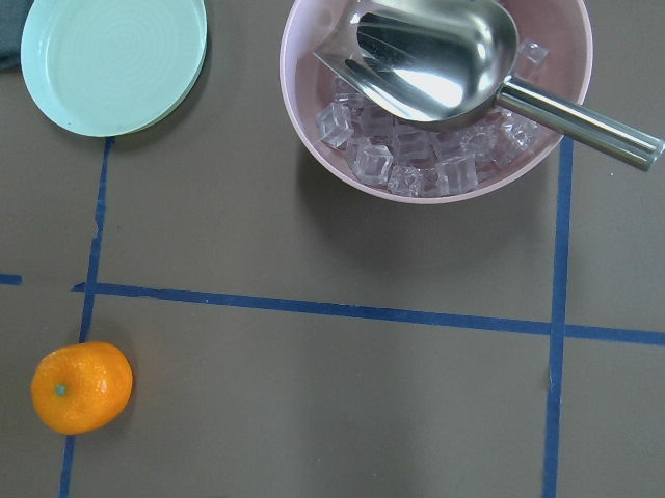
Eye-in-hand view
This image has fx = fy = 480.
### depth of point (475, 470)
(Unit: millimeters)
~373 millimeters

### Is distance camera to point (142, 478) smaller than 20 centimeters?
No

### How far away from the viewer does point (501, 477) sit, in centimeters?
~37.0 centimeters

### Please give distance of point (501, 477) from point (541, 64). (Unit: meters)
~0.312 meters

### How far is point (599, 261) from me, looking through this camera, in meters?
~0.374 meters

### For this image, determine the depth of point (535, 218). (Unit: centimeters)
~38.3 centimeters

